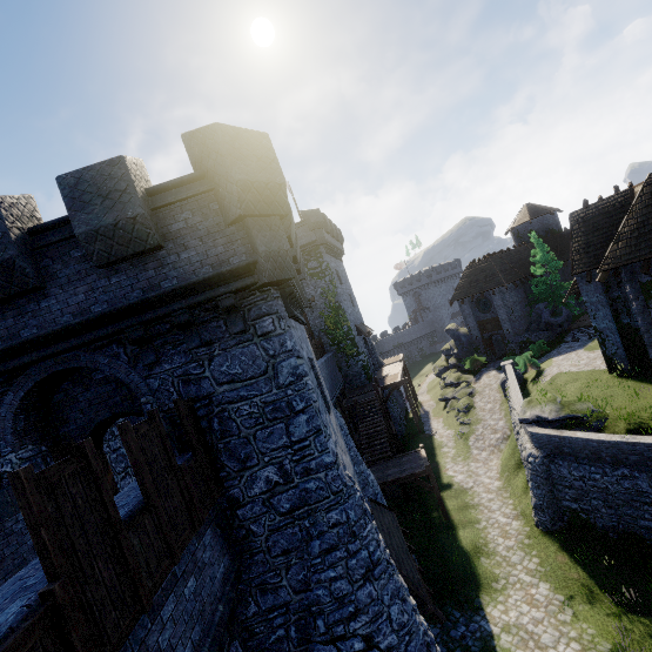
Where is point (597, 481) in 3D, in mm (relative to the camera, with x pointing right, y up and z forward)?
(10600, -6059, 14164)

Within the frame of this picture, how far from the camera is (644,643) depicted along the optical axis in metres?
11.1

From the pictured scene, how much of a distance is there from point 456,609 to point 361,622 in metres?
9.57

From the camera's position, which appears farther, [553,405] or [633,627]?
[553,405]

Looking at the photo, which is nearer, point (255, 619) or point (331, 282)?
point (255, 619)

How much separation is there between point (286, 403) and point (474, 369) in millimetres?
35595

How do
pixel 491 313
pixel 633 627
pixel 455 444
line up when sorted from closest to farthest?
1. pixel 633 627
2. pixel 455 444
3. pixel 491 313

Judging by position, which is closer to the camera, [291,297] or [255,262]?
[255,262]

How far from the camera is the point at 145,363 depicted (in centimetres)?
817

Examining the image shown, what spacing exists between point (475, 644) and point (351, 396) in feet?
64.7

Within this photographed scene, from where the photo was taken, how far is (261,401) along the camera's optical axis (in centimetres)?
837

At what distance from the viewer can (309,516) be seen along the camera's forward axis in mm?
8321

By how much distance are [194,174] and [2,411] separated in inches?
255

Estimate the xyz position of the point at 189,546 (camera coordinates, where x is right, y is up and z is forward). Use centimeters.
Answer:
(-235, -383, 650)

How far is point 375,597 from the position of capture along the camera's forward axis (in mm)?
8135

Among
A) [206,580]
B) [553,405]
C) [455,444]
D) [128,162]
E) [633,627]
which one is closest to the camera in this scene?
[206,580]

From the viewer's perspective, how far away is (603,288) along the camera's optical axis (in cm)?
1928

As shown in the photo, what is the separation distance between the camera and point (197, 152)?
8015mm

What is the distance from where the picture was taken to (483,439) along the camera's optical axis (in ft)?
88.9

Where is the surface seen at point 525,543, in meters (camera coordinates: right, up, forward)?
(9.17, -9.98, 16.69)

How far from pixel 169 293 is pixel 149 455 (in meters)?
3.39

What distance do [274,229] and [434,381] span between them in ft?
155

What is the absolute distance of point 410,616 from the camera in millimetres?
8440
